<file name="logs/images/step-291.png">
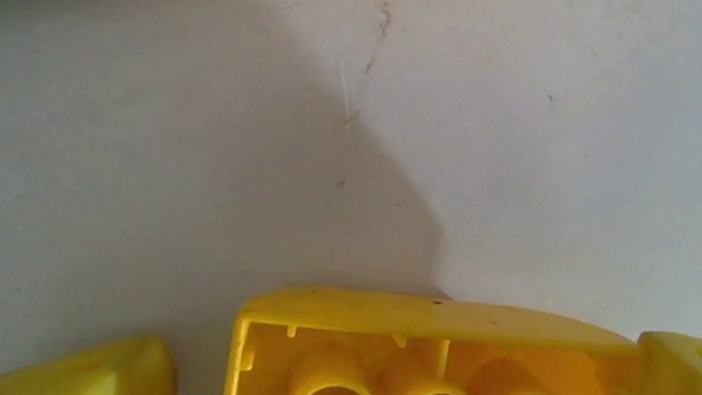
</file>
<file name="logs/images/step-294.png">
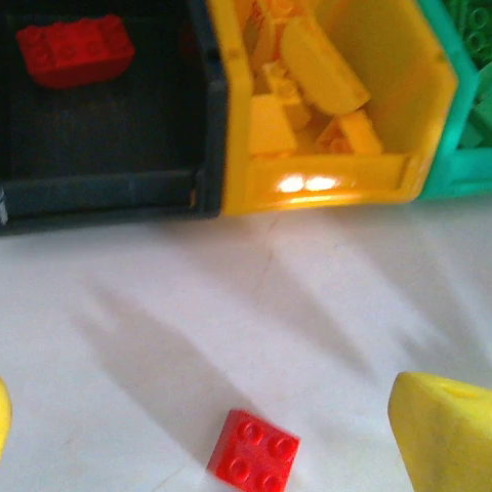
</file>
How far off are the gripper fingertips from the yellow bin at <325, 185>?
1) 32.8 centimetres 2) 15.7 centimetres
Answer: 2) 15.7 centimetres
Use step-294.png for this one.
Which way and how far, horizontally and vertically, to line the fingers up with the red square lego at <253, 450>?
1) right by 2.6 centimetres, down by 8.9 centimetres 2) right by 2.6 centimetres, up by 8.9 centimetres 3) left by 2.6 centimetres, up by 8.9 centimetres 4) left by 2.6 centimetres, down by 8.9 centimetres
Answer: 1) right by 2.6 centimetres, down by 8.9 centimetres
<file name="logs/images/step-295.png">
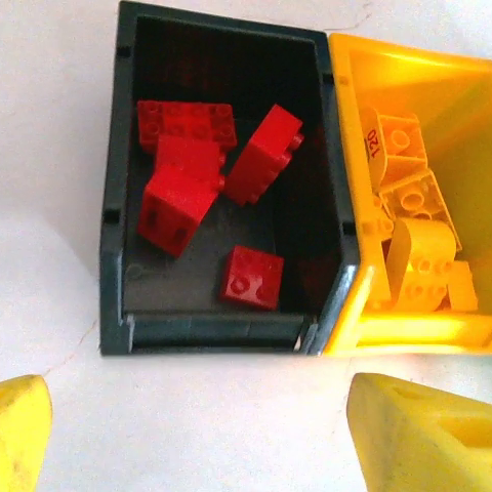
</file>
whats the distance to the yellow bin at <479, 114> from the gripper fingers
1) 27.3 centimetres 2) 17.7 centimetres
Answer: 1) 27.3 centimetres
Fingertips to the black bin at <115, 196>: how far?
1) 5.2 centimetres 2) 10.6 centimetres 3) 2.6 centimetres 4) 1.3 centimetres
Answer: 2) 10.6 centimetres
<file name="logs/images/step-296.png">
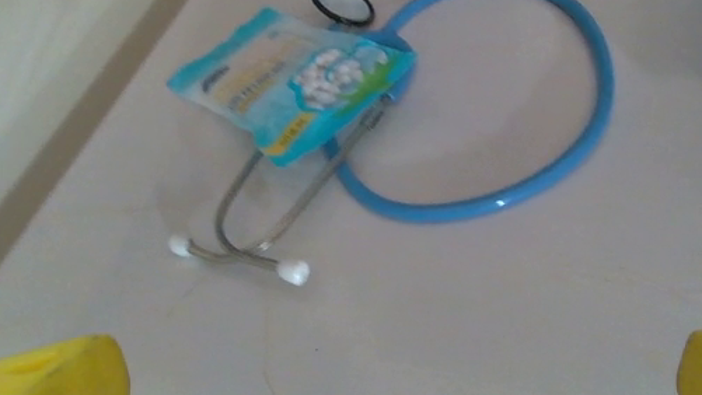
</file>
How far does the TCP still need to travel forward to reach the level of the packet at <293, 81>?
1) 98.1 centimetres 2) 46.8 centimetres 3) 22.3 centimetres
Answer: 3) 22.3 centimetres
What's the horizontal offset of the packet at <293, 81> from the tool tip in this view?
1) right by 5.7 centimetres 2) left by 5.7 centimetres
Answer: 2) left by 5.7 centimetres
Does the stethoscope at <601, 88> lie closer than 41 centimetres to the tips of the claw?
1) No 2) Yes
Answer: 2) Yes
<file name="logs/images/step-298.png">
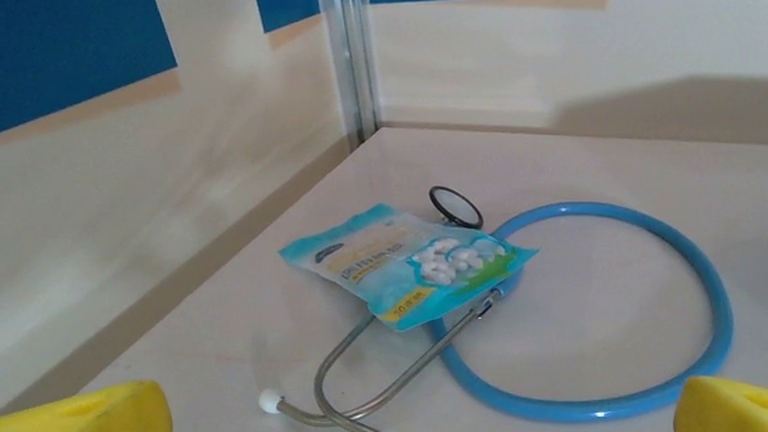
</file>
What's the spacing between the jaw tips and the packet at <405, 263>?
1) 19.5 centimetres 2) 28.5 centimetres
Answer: 1) 19.5 centimetres
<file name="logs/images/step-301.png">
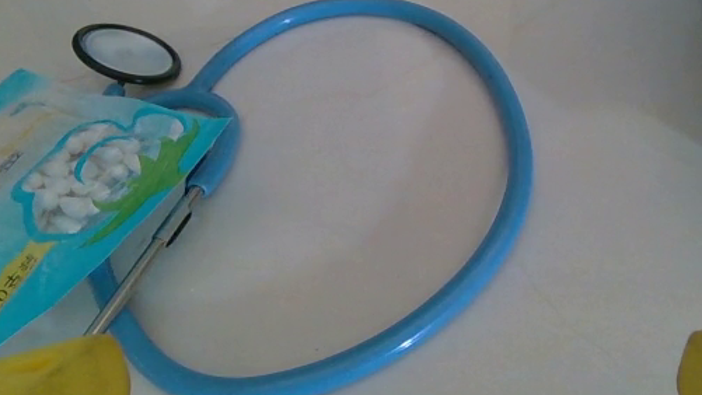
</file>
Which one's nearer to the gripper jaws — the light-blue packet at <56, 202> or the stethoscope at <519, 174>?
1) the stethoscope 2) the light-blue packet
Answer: 1) the stethoscope
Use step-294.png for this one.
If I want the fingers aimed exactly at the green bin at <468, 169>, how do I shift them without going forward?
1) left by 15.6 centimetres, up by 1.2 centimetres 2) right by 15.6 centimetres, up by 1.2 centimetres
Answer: 2) right by 15.6 centimetres, up by 1.2 centimetres
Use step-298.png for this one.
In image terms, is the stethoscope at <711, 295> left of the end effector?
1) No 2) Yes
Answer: 1) No
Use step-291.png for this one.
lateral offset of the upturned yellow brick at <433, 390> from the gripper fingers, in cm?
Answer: Right by 0.5 centimetres
